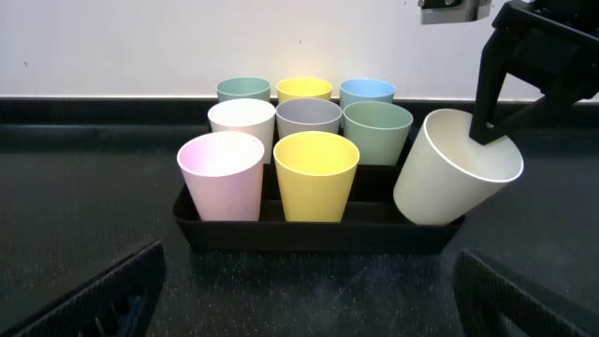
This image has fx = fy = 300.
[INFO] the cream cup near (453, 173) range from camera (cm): 21.3
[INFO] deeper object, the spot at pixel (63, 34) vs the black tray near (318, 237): spot at pixel (63, 34)
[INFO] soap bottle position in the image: Not in frame
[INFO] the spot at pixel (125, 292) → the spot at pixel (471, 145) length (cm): 26.2
